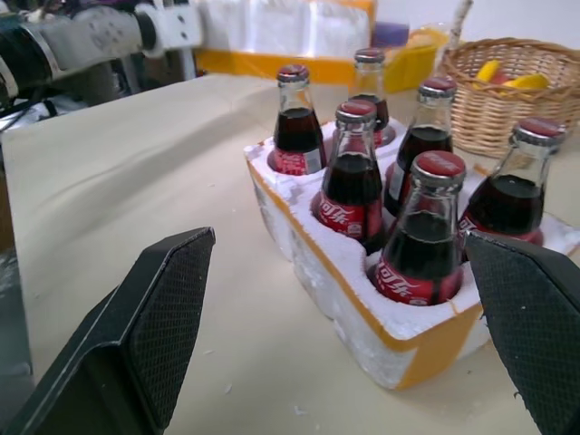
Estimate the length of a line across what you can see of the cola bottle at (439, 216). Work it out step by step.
Physical span ≈ 9.3 cm
Opposite edges: (407, 303), (461, 160)
Span in the image = √((461 − 407)² + (303 − 160)²) = 153 px
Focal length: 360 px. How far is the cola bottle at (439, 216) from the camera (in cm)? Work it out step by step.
Distance from the camera = focal length × physical span / span in the image = 360 × 9.3 / 153 = 21.9 cm
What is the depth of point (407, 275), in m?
0.22
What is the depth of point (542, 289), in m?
0.07
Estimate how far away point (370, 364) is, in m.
0.26
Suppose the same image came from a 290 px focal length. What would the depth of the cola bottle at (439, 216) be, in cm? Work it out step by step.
Distance from the camera = focal length × physical span / span in the image = 290 × 9.3 / 153 = 17.6 cm
